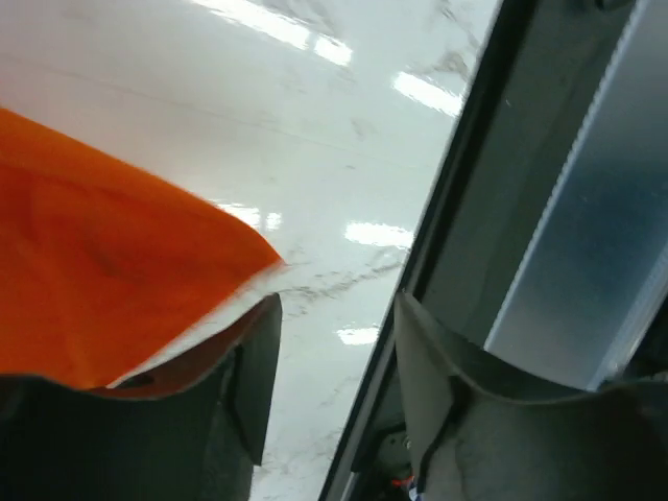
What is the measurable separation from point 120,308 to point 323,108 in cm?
15.4

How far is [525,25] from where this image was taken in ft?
0.936

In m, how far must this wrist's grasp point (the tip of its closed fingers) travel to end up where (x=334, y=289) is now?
0.139

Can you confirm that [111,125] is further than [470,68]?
No

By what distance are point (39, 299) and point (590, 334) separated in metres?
0.555

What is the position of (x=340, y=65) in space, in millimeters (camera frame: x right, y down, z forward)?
(0, -104, 226)

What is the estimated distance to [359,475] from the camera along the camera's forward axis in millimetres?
392

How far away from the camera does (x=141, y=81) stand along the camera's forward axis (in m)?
0.181

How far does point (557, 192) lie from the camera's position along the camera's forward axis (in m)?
0.385

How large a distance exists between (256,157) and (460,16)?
158 millimetres

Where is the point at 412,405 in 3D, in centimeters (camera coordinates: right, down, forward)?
(2.0, 4.2, 11.3)

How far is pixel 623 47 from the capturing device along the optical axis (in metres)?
0.353

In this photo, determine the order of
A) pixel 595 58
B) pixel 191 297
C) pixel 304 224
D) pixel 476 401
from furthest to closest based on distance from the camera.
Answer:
pixel 595 58
pixel 304 224
pixel 191 297
pixel 476 401

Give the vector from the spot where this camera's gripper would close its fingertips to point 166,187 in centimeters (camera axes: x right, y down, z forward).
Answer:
(-8.4, -5.1, 5.2)

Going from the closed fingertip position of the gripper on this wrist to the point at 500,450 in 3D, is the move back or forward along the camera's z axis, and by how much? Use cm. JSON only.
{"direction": "back", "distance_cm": 9.5}

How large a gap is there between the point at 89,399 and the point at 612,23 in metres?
0.435

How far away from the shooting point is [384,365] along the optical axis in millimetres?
350

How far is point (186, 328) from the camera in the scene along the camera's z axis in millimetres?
239

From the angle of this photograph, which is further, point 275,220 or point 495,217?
point 495,217

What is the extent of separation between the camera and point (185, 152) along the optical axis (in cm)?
20.2

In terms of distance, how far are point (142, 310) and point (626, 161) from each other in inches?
18.70

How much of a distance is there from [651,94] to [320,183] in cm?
38.0

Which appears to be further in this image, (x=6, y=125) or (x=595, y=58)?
(x=595, y=58)

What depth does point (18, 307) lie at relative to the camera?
0.188 meters

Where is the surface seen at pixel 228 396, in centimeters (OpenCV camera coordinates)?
(-2.2, 2.9, 8.1)

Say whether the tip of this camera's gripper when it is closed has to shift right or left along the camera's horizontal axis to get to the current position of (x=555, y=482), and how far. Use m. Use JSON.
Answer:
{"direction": "right", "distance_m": 0.026}

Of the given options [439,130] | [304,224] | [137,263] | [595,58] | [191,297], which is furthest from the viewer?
[595,58]
